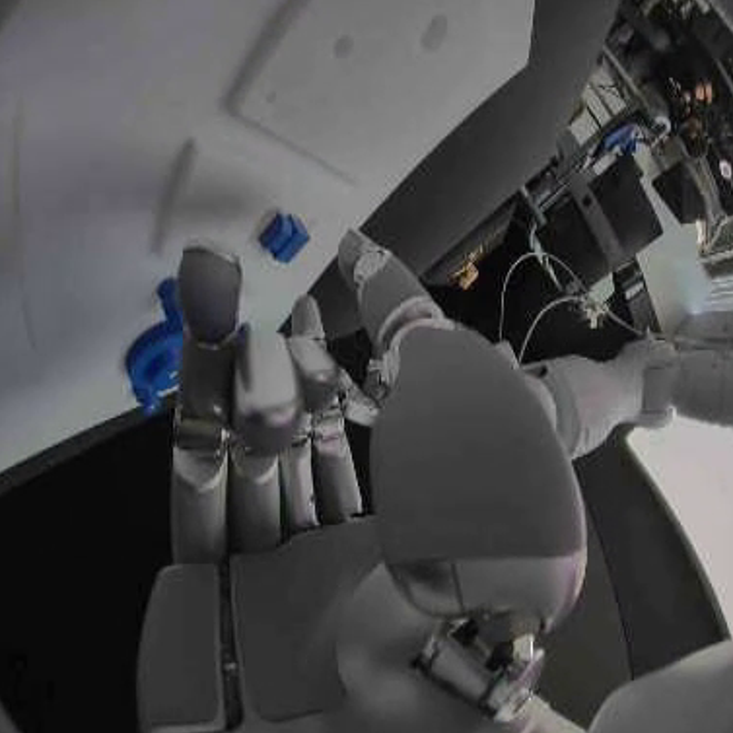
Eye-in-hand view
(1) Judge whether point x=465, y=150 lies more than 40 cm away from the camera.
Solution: no
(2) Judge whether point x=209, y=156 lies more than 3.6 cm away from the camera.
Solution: yes
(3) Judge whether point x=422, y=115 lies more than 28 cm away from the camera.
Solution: no
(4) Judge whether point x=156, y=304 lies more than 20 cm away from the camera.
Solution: no
